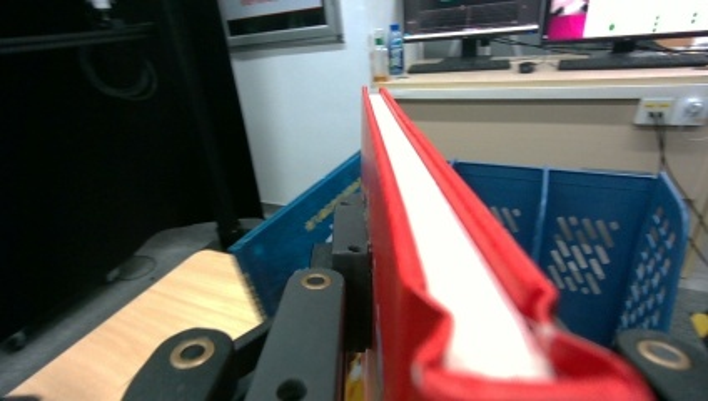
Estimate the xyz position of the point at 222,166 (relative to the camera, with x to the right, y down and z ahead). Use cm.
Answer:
(-60.1, -15.7, 167.8)

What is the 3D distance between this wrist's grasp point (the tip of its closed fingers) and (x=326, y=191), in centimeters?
18.5

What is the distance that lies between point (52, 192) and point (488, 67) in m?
1.773

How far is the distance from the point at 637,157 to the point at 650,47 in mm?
547

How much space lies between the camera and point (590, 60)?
4.630ft

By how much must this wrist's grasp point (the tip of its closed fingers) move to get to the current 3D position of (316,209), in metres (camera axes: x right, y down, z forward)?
(-0.037, 0.001, 0.170)

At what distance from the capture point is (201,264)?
0.718 meters

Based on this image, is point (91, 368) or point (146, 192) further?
point (146, 192)

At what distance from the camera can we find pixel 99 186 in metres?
1.490

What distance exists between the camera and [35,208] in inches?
50.87

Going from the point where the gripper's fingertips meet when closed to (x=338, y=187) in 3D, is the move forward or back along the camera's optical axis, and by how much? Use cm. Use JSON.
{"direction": "forward", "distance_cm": 19.5}

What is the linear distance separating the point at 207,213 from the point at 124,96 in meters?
0.657

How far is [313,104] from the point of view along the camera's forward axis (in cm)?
167.0

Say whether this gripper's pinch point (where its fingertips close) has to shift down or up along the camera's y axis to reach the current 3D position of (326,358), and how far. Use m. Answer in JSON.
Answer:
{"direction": "down", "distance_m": 0.019}

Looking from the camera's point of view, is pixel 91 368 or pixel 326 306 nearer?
pixel 326 306

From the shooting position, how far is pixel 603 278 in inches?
13.77

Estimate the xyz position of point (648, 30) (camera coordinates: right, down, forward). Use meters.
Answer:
(1.135, -0.649, 1.381)

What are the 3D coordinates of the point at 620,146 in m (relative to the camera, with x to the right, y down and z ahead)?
(0.931, -0.188, 1.252)

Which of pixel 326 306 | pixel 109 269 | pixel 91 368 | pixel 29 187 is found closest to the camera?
pixel 326 306

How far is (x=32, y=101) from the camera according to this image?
1.213m

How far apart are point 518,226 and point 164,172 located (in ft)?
5.811

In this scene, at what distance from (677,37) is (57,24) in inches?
85.94

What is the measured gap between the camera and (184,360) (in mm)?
61

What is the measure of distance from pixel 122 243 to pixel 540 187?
1.816 metres

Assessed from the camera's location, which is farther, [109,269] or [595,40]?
[109,269]

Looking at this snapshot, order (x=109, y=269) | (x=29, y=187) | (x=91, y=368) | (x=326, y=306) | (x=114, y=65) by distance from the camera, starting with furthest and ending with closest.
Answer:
(x=109, y=269), (x=114, y=65), (x=29, y=187), (x=91, y=368), (x=326, y=306)

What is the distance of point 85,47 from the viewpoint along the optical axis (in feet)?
4.292
